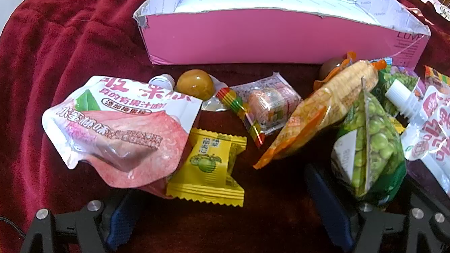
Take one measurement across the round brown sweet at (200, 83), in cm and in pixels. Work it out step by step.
Physical size ≈ 2.7 cm
Endpoints: (179, 77), (214, 88)
Apparent size = √((214 - 179)² + (88 - 77)²) = 37 px
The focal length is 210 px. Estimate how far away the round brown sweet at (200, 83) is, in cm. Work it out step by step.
Depth = focal length × physical size / apparent size = 210 × 2.7 / 37 = 15.3 cm
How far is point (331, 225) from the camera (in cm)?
6.9
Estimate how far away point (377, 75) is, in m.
0.111
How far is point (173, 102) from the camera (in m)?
0.100
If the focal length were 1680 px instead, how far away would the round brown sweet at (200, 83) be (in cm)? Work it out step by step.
Depth = focal length × physical size / apparent size = 1680 × 2.7 / 37 = 122.6 cm
